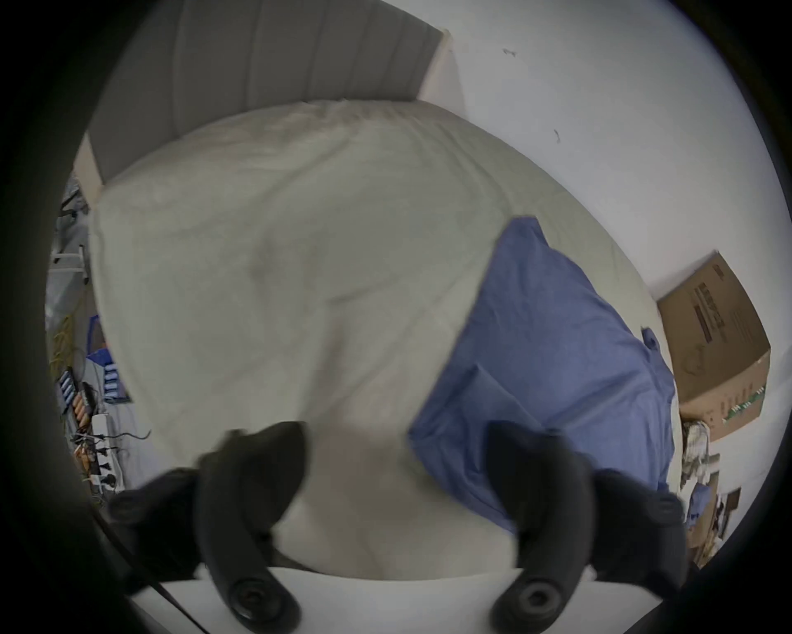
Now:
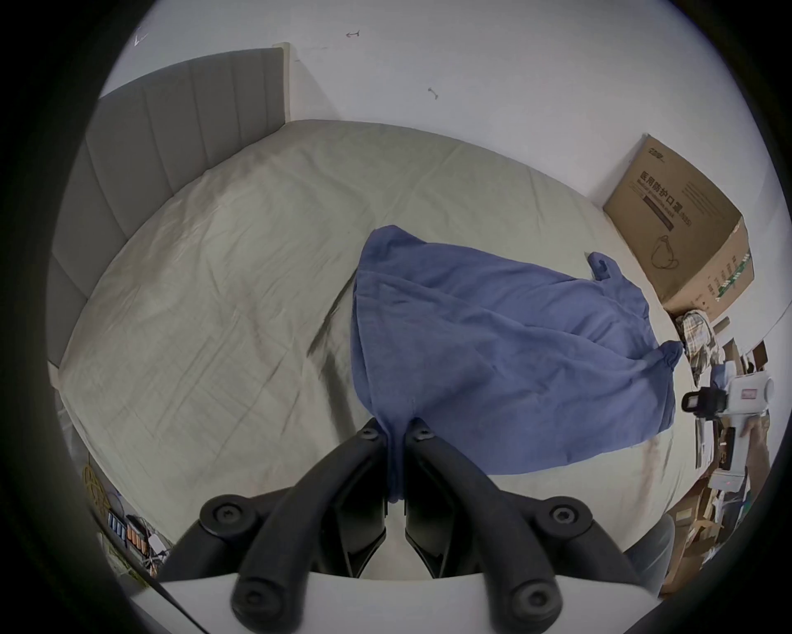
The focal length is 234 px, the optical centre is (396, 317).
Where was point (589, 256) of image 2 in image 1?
[644, 331]
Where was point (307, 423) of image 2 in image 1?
[445, 329]
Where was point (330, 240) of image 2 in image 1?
[476, 201]
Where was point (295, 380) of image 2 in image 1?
[441, 285]
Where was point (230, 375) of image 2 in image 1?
[367, 249]
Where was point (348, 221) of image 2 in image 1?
[489, 196]
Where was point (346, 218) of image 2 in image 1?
[487, 193]
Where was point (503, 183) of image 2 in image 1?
[594, 237]
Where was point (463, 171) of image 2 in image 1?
[567, 211]
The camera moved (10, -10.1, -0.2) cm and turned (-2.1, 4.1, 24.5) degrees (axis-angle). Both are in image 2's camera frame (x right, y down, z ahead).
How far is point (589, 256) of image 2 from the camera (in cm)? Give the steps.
In image 1: (644, 331)
Lens distortion: too large to triangulate
Depth by eye ≈ 40.5 cm
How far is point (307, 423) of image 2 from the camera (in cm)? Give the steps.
In image 1: (445, 329)
Lens distortion: too large to triangulate
Depth by eye ≈ 17.8 cm
